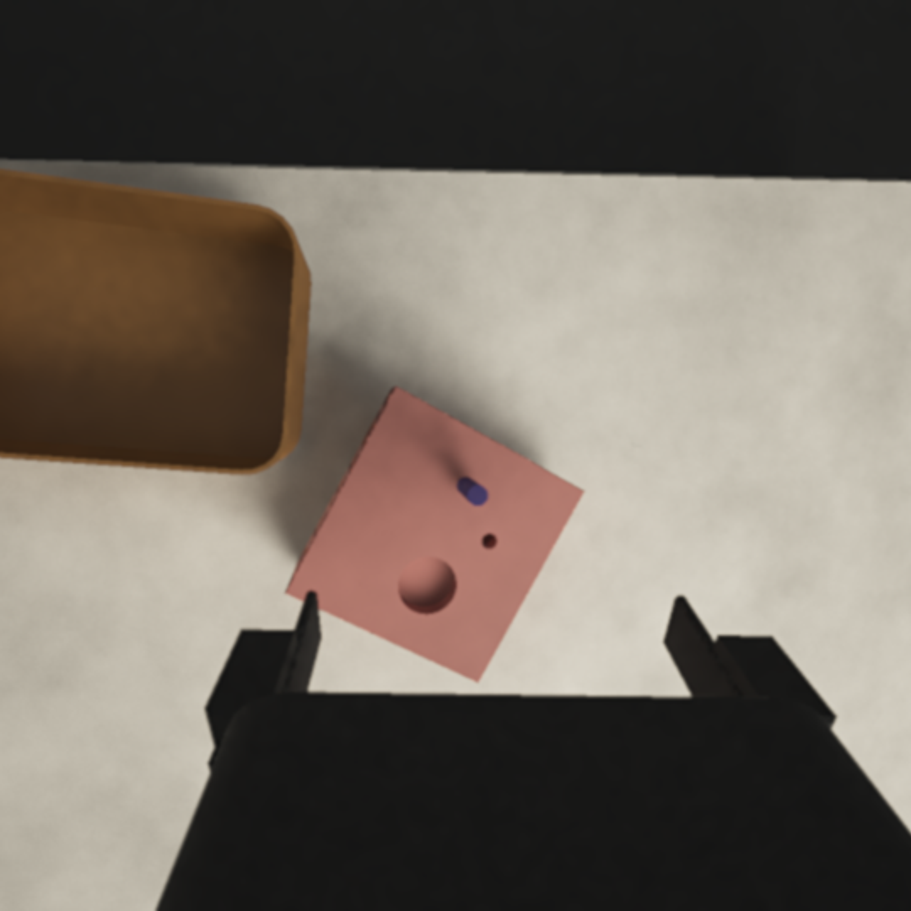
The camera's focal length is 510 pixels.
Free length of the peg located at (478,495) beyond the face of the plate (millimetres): 22
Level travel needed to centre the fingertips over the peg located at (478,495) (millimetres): 29
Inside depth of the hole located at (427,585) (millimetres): 8
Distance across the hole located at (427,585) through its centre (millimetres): 24
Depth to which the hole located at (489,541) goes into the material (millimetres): 8
